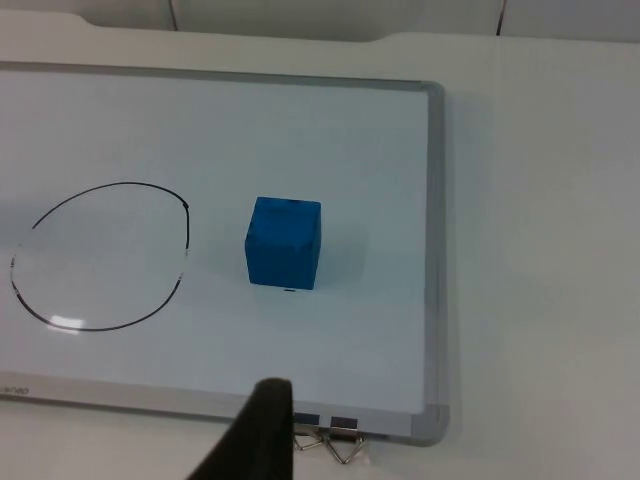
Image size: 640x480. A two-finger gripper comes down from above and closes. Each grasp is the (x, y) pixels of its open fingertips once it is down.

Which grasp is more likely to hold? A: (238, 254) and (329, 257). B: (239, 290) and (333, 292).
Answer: A

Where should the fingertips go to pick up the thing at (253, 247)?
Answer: [[241, 242], [331, 252]]

